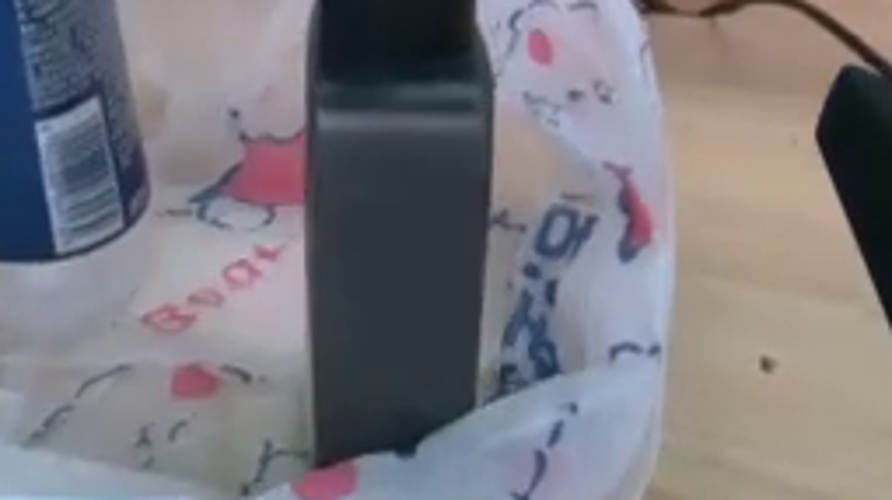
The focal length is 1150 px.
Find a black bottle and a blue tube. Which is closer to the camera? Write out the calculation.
Black bottle: at (400, 68), depth ~ 21.5 cm
Blue tube: at (43, 166), depth ~ 28.1 cm
Comparison: 21.5 < 28.1
Answer: black bottle
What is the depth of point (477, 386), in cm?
25.7
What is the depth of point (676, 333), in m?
0.314
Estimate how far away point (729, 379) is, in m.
0.298
